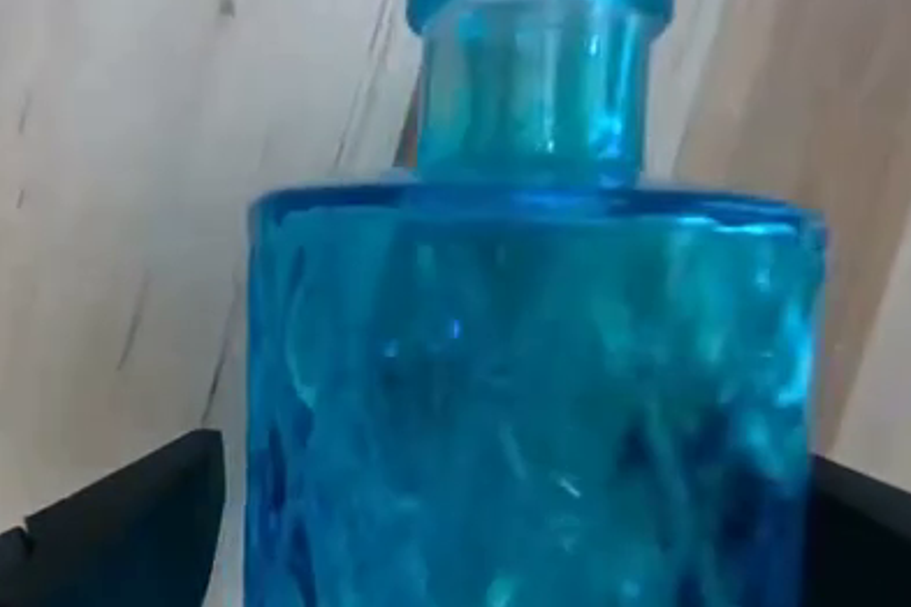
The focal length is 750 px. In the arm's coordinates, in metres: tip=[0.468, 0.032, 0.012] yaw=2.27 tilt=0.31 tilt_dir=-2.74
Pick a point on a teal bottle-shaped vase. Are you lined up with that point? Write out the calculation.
Teal bottle-shaped vase: at (536, 320)
Where the gripper would land: (467, 458)
Gap right in the picture ≈ -0.001 m
Gap up in the picture ≈ 0.022 m
Picture right, in the arm's axes = (cos(yaw), sin(yaw)) = (cos(2.27), sin(2.27)) = (-0.644, 0.765)
Picture up, in the arm's axes = (-sin(yaw), cos(yaw)) = (-0.765, -0.644)
Move = gap right · picture right + gap up · picture up = -0.001 · (-0.644, 0.765) + 0.022 · (-0.765, -0.644) = (-0.016, -0.015) m
Goal = tip + move = (0.468, 0.032) + (-0.016, -0.015) = (0.452, 0.017) m
Distance to move = √((-0.016)² + (-0.015)²) = 0.022 m
Lined up (within 0.02 m)? 0.022 ≥ 0.02, so no
